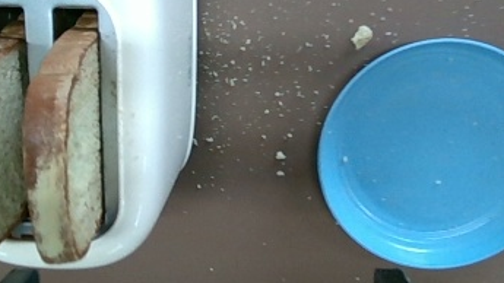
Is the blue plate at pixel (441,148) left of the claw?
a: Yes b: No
b

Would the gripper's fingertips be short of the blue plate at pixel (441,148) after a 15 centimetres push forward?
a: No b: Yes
b

